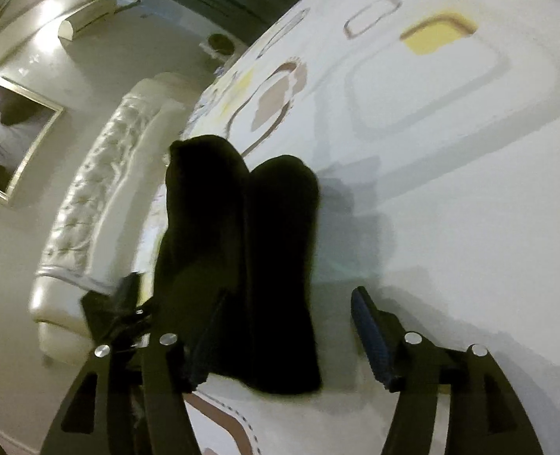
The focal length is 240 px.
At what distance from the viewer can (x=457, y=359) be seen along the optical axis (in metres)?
0.060

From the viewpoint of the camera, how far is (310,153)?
8.82 inches

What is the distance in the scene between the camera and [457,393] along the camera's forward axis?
1.92 inches

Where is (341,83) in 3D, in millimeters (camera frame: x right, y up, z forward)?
(67, 162, 227)

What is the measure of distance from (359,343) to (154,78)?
2.093m

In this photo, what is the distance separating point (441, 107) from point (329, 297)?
6.07 inches

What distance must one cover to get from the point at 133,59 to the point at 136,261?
2012 mm

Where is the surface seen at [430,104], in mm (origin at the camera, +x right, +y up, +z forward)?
(106, 89, 131)

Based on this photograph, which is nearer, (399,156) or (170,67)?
(399,156)

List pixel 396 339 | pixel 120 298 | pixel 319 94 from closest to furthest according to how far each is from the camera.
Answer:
pixel 396 339 → pixel 319 94 → pixel 120 298

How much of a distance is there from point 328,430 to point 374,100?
0.254m

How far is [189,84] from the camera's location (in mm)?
1556

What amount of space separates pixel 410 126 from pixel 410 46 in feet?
0.372

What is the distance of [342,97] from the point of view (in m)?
0.217

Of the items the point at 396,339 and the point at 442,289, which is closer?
the point at 396,339

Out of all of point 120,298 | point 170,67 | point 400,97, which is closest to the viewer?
point 400,97

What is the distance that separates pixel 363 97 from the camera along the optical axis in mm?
190

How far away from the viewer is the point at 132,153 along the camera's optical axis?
1.206 metres

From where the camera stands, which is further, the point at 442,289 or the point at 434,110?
the point at 434,110

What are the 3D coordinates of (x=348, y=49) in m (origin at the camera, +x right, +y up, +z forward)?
(0.088, 0.236, 0.244)

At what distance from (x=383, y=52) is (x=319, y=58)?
143 millimetres

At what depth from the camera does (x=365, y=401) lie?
0.100 meters

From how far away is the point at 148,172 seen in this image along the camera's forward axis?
1.210 metres
